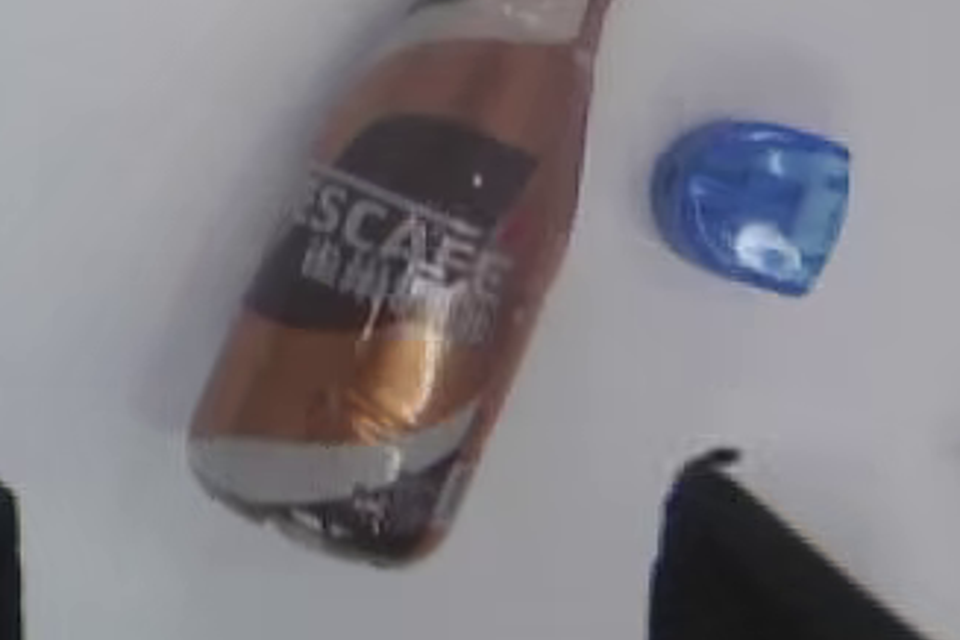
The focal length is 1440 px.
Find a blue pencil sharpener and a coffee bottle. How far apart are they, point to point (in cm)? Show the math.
Blue pencil sharpener: at (755, 204), depth ≈ 31.5 cm
Coffee bottle: at (418, 262), depth ≈ 26.9 cm
Difference across the image ≈ 7.8 cm
Depth difference = 31.5 - 26.9 = 4.6 cm
Straight-line distance = √(difference across the image² + depth difference²) = √(7.8² + 4.6²) = 9.1 cm
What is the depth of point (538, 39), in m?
0.28
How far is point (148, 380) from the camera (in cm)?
32.3
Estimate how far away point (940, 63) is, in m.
0.33
